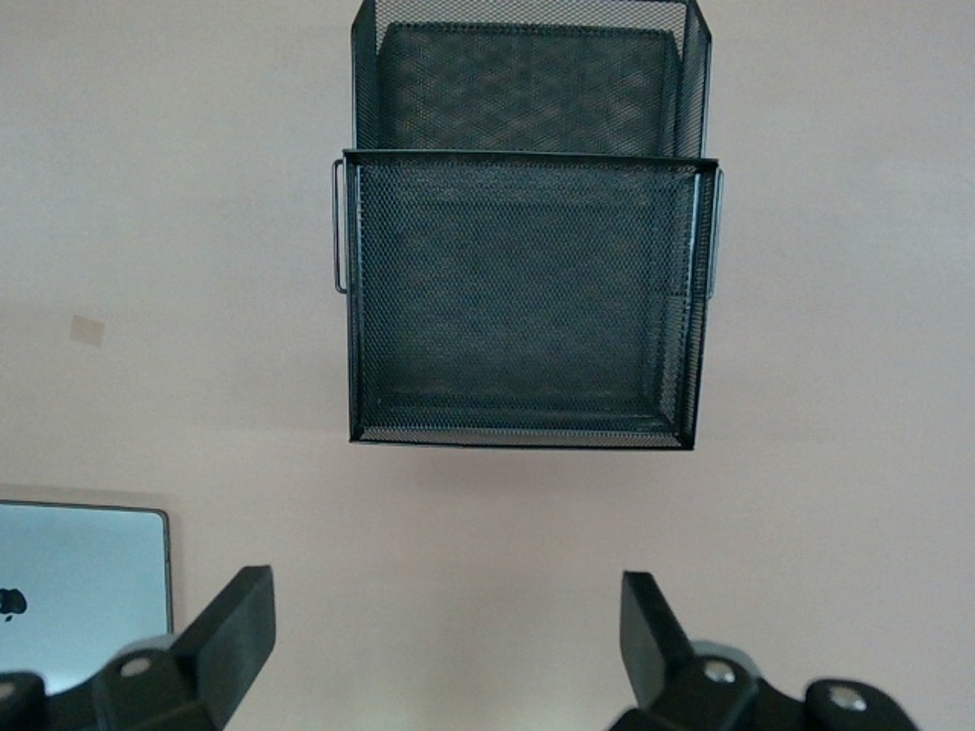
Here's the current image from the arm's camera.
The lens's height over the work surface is 21.8 inches.
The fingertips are 15.9 inches off the work surface.
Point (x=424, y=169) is 5.2 inches above the work surface.
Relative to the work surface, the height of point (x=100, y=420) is 0.0 inches.
